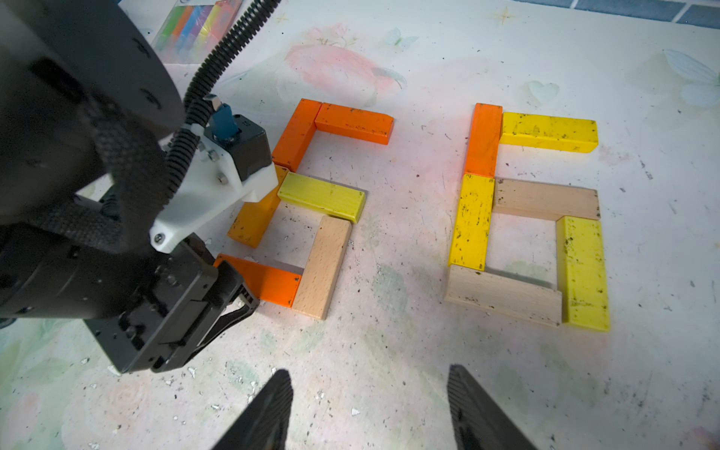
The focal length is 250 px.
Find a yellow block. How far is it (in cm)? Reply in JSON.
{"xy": [581, 260], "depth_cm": 21.6}
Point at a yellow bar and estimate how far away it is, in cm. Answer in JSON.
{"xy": [468, 247], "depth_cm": 22.9}
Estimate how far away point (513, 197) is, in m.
0.24
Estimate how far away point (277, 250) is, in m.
0.26
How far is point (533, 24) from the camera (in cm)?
34.2
